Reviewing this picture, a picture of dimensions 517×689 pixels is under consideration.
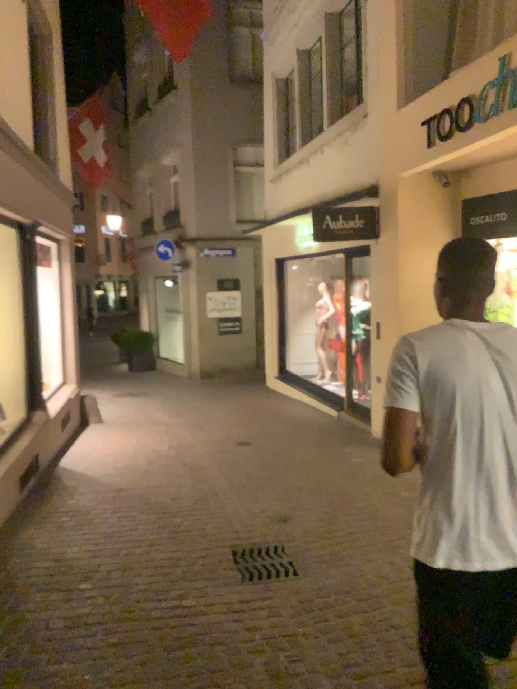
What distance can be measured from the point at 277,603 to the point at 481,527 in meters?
1.93

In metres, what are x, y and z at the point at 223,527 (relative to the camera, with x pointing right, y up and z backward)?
(-0.24, -1.37, -4.18)

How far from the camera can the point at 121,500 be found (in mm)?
4723

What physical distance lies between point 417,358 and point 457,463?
0.29 metres

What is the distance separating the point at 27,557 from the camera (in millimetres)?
3688

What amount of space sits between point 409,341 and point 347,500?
10.9 feet

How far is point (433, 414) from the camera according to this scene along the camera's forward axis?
1522 mm

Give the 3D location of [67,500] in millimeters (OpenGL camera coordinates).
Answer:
(-1548, -1333, -4723)

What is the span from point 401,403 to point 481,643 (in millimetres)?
806

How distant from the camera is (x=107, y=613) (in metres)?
3.01

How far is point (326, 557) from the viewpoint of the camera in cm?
365

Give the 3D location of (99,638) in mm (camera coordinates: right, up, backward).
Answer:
(-760, -1450, -2793)

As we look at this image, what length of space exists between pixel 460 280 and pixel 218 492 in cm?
369

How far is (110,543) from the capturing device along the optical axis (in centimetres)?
390

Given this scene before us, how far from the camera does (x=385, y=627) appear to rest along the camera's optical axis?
284 cm

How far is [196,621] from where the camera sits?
2.93m

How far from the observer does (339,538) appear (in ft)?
12.9
